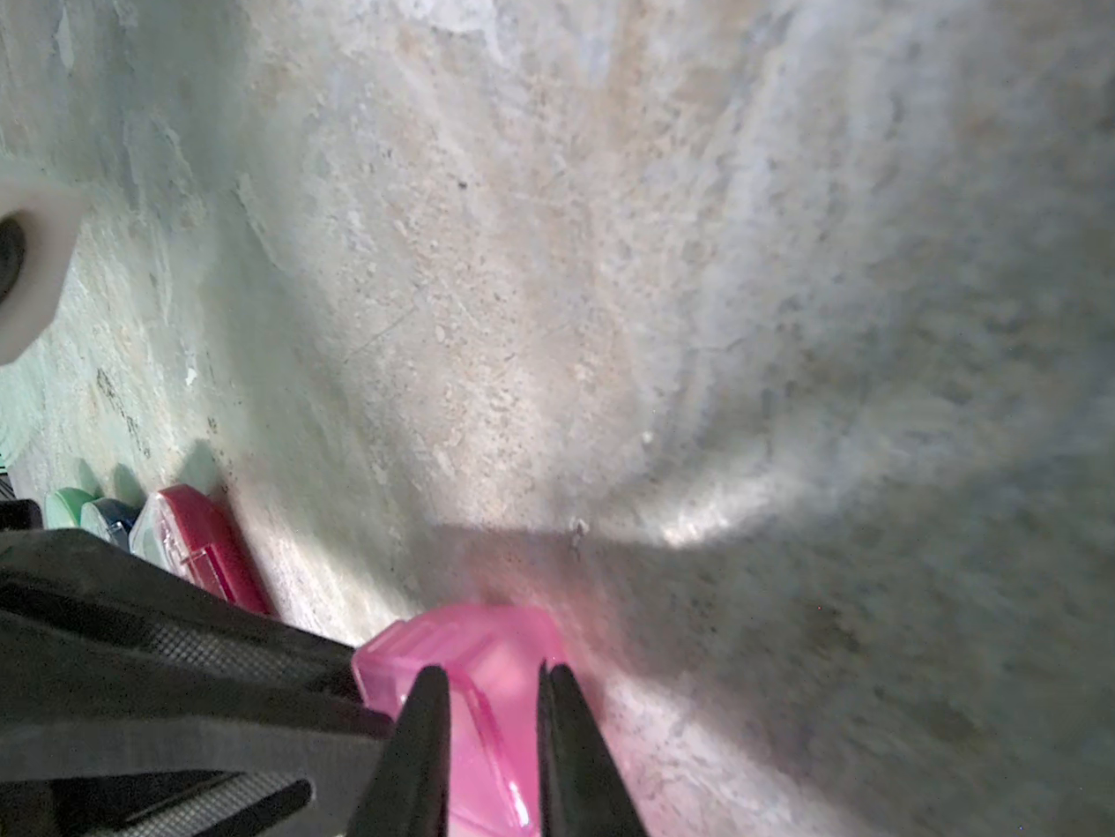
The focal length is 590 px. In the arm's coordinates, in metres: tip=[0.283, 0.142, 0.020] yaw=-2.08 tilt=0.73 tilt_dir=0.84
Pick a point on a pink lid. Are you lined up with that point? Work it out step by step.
Pink lid: at (485, 642)
Where the gripper would land if lowered straight down: (498, 680)
Offset right in the picture ~ -0.005 m
Offset up in the picture ~ 0.002 m
Picture right, in the arm's axes = (cos(yaw), sin(yaw)) = (cos(-2.08), sin(-2.08)) = (-0.487, -0.873)
Picture up, in the arm's axes = (-sin(yaw), cos(yaw)) = (0.873, -0.487)
Move = offset right * picture right + offset up * picture up = -0.005 * (-0.487, -0.873) + 0.002 * (0.873, -0.487) = (0.004, 0.003) m
New position = tip + move = (0.283, 0.142) + (0.004, 0.003) = (0.287, 0.145) m
Distance to move = sqrt(0.004**2 + 0.003**2) = 0.005 m
Lined up (within 0.02 m)? 0.005 < 0.02, so yes
